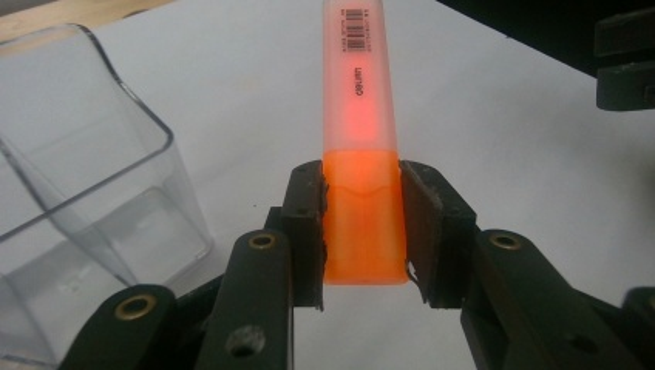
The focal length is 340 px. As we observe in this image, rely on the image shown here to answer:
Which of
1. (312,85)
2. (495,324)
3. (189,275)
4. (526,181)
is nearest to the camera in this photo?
(495,324)

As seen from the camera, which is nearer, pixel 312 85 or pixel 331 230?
pixel 331 230

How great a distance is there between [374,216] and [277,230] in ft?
0.083

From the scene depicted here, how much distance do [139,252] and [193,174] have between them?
0.055 m

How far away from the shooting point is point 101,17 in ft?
1.077

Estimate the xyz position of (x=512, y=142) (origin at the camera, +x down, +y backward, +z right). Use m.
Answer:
(-0.033, -0.254, 0.140)

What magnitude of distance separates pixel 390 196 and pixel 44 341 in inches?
6.60

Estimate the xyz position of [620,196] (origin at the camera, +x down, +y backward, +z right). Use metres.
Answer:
(0.008, -0.233, 0.205)

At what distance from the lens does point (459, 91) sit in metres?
0.284

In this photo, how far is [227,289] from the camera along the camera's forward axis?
5.8cm

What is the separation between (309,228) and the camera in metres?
0.073

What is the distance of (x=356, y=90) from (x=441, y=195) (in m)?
0.042

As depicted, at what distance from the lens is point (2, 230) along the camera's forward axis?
0.174 meters

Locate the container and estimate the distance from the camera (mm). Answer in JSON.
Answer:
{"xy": [85, 191], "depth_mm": 100}

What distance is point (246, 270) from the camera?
0.062 m

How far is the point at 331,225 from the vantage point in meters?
0.085

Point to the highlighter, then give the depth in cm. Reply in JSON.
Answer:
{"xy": [360, 116], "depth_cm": 9.6}

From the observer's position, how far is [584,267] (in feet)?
0.650

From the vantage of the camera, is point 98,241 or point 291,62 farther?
point 291,62
